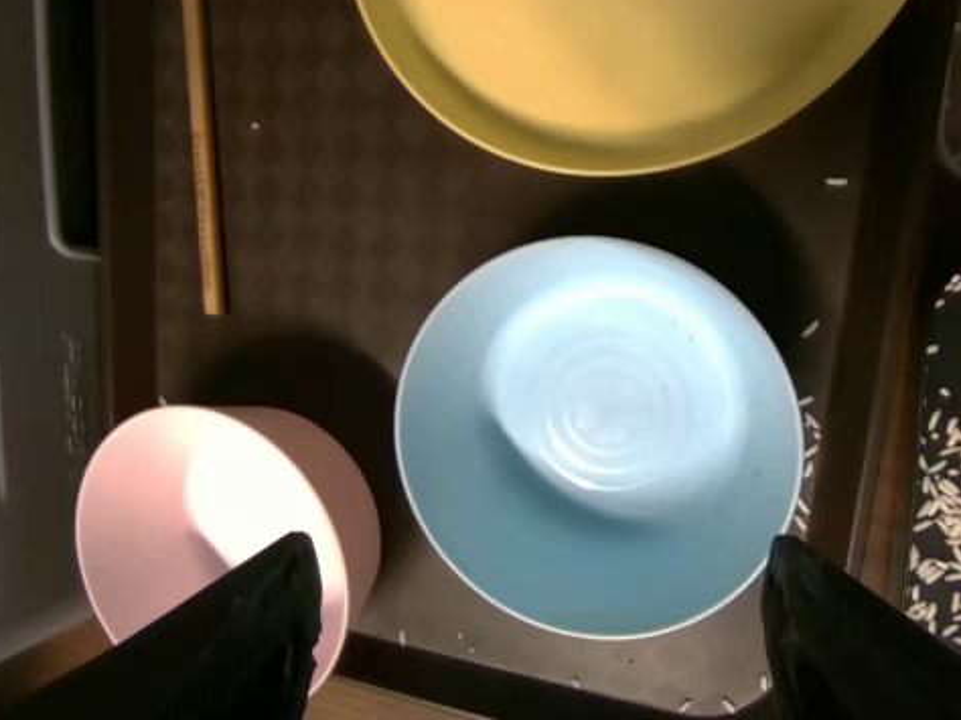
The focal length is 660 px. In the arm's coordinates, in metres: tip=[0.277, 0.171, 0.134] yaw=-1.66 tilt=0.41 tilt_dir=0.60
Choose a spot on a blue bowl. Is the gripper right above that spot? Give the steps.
Blue bowl: pixel (601, 424)
Spot straight below the gripper: (643, 408)
Error right in the picture ≈ -0.015 m
Error up in the picture ≈ -0.007 m
Picture right, in the arm's axes = (cos(yaw), sin(yaw)) = (cos(-1.66), sin(-1.66)) = (-0.089, -0.996)
Picture up, in the arm's axes = (-sin(yaw), cos(yaw)) = (0.996, -0.089)
Move = error right * picture right + error up * picture up = -0.015 * (-0.089, -0.996) + (-0.007) * (0.996, -0.089) = (-0.006, 0.016) m
New position = tip + move = (0.277, 0.171) + (-0.006, 0.016) = (0.271, 0.187) m
Distance to move = sqrt((-0.006)^2 + 0.016^2) = 0.017 m
Lined up (within 0.02 m)? 0.017 < 0.02, so yes
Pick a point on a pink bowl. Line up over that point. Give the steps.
Pink bowl: pixel (197, 520)
Spot straight below the gripper: (643, 408)
Error right in the picture ≈ -0.195 m
Error up in the picture ≈ -0.063 m
Picture right, in the arm's axes = (cos(yaw), sin(yaw)) = (cos(-1.66), sin(-1.66)) = (-0.089, -0.996)
Picture up, in the arm's axes = (-sin(yaw), cos(yaw)) = (0.996, -0.089)
Move = error right * picture right + error up * picture up = -0.195 * (-0.089, -0.996) + (-0.063) * (0.996, -0.089) = (-0.045, 0.200) m
New position = tip + move = (0.277, 0.171) + (-0.045, 0.200) = (0.232, 0.371) m
Distance to move = sqrt((-0.045)^2 + 0.200^2) = 0.205 m
Lined up already (within 0.02 m)? 0.205 >= 0.02, so no
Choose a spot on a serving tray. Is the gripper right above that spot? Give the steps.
Serving tray: pixel (339, 234)
Spot straight below the gripper: (643, 408)
Error right in the picture ≈ -0.118 m
Error up in the picture ≈ 0.062 m
Picture right, in the arm's axes = (cos(yaw), sin(yaw)) = (cos(-1.66), sin(-1.66)) = (-0.089, -0.996)
Picture up, in the arm's axes = (-sin(yaw), cos(yaw)) = (0.996, -0.089)
Move = error right * picture right + error up * picture up = -0.118 * (-0.089, -0.996) + 0.062 * (0.996, -0.089) = (0.072, 0.112) m
New position = tip + move = (0.277, 0.171) + (0.072, 0.112) = (0.349, 0.283) m
Distance to move = sqrt(0.072^2 + 0.112^2) = 0.133 m
Lined up (within 0.02 m)? 0.133 >= 0.02, so no
